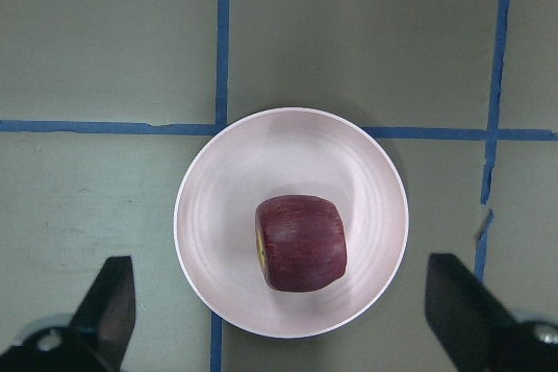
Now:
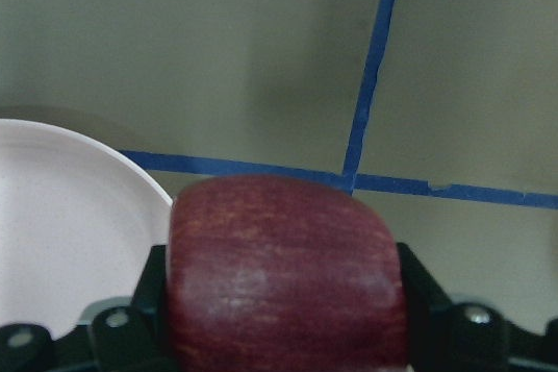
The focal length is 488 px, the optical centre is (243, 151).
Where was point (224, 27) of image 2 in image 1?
[399, 42]
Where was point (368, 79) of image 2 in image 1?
[496, 64]
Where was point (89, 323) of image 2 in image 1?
on the gripper
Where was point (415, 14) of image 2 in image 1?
[523, 17]
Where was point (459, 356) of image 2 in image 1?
on the gripper
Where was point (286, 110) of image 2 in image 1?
[444, 90]
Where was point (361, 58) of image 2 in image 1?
[490, 50]
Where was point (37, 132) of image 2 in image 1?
[302, 115]
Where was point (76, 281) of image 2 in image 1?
hidden
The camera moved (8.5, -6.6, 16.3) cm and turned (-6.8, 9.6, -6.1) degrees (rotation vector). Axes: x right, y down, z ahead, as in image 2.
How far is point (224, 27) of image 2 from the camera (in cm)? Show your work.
Match in image 1: (399, 42)
Lens distortion: small
Without the rotation = (399, 42) rotated by (6.8, -9.6, 6.1) degrees = (330, -2)
Parallax in x = 330 - 224 = 106 px
Pixels from centre = 330 - 243 = 87 px
Depth = (focal length * move right - pixels from centre * move ahead) / parallax = (488 * 8.5 - 87 * 16.3) / 106 = (4148 - 1418.1) / 106 = 2729.9 / 106 = 25.8 cm
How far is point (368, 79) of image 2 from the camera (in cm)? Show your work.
Match in image 1: (496, 64)
Lens distortion: small
Without the rotation = (496, 64) rotated by (6.8, -9.6, 6.1) degrees = (415, 33)
Parallax in x = 415 - 368 = 47 px
Pixels from centre = 415 - 243 = 172 px
Depth = (focal length * move right - pixels from centre * move ahead) / parallax = (488 * 8.5 - 172 * 16.3) / 47 = (4148 - 2803.6) / 47 = 1344.4 / 47 = 28.6 cm
